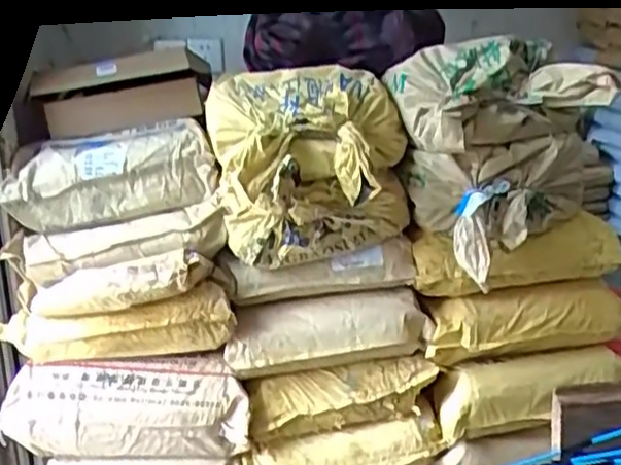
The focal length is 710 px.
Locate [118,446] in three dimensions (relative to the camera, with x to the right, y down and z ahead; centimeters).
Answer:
(-36.6, 41.1, 137.8)

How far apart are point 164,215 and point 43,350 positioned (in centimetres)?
33.4

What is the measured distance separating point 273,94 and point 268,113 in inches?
1.67

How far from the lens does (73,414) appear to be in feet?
4.399

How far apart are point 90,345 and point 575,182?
98.8 cm

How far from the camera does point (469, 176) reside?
1.322 metres

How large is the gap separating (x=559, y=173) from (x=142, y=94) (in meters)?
0.832

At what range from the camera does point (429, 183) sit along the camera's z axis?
134.9 centimetres

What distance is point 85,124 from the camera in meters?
1.413

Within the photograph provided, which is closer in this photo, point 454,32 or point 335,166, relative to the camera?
point 335,166

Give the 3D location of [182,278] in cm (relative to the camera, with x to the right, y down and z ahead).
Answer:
(-23.2, 8.3, 130.4)

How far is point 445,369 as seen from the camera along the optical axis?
1.425 m

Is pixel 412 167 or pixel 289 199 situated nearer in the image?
pixel 289 199

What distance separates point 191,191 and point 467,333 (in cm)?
60.2

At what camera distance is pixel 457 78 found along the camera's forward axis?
1.249 m

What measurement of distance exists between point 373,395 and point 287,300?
26.2cm

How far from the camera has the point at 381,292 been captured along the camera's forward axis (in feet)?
4.564

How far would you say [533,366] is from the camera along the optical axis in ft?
4.784

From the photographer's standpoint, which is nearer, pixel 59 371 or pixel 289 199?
pixel 289 199

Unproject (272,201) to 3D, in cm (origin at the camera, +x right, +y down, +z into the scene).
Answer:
(-6.7, -5.6, 126.2)

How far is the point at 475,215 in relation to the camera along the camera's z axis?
1321 mm
